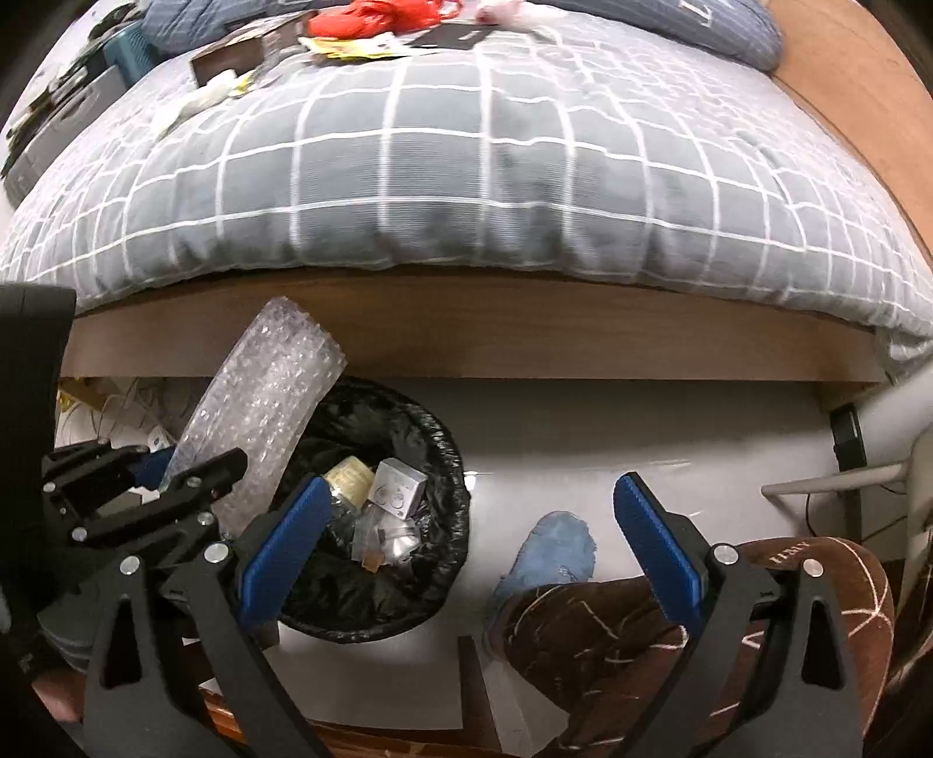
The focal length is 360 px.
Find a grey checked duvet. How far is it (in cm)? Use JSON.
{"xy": [466, 174], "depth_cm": 15.2}
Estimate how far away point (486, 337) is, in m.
0.297
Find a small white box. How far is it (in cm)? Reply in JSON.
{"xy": [400, 490], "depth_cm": 50.1}
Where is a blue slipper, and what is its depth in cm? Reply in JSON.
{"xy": [548, 553], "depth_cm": 49.5}
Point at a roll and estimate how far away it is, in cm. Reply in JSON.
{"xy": [262, 420], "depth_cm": 17.0}
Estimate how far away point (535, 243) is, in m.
0.174
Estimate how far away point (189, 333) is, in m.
0.262
